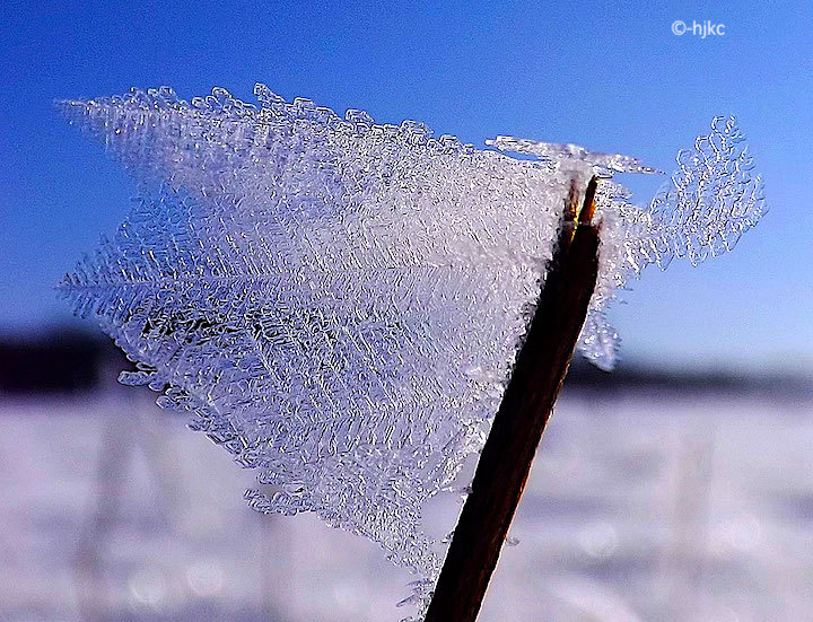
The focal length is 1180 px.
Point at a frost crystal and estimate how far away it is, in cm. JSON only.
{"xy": [360, 282], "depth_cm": 6.9}
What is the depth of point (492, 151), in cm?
6.8
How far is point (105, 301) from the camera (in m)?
0.07
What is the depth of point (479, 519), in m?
0.06
